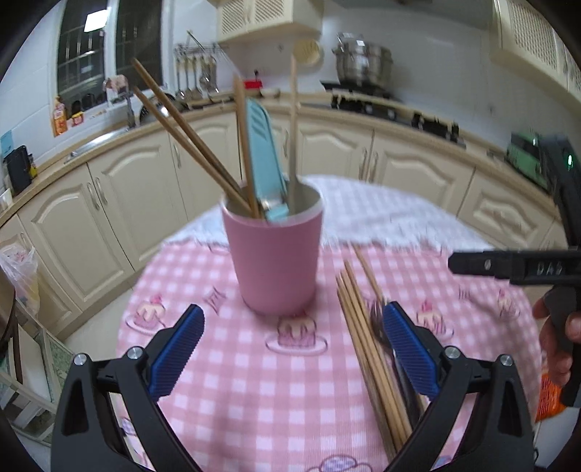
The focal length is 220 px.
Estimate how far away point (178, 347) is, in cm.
8.1
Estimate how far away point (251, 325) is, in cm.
20.2
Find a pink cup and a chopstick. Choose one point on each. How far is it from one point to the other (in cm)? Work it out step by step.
Pink cup: pixel (275, 257), depth ≈ 16.1 cm
Chopstick: pixel (178, 136), depth ≈ 13.5 cm
Difference in the image plane ≈ 11.4 cm
Depth difference = 16.1 - 13.5 = 2.6 cm
Distance = √(difference in the image plane² + depth difference²) = √(11.4² + 2.6²) = 11.7 cm
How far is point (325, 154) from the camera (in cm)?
93.5
